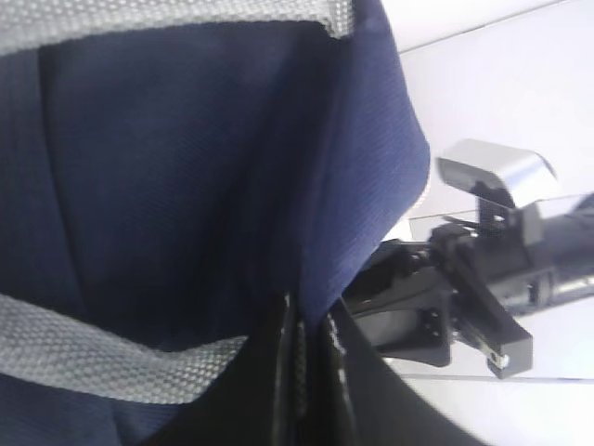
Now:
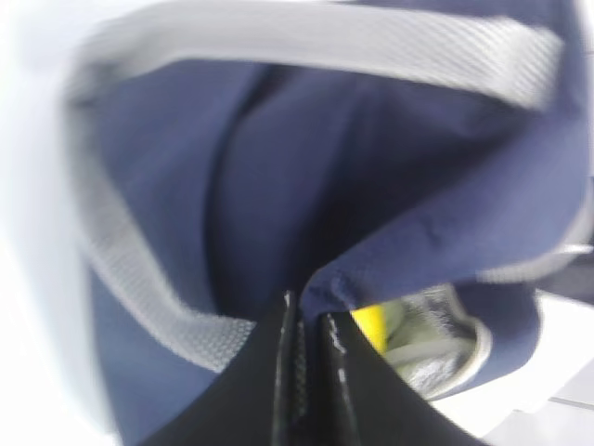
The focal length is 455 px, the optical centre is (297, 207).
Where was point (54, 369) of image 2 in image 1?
out of view
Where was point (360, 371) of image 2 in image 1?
on the gripper
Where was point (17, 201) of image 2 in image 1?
out of view
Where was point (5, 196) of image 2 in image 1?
out of view
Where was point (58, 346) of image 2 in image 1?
out of view
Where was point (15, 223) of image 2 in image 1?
out of view
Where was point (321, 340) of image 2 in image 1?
on the gripper
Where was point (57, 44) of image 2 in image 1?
out of view
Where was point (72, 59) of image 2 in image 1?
out of view
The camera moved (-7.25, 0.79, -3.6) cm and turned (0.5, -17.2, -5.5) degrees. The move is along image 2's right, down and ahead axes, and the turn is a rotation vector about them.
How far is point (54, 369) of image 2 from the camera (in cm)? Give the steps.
Match in image 1: out of view, so can't triangulate
Estimated depth ≈ 22.8 cm
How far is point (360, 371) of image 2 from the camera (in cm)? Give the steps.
Match in image 1: it moves with the camera, so can't triangulate
Estimated depth ≈ 8.1 cm
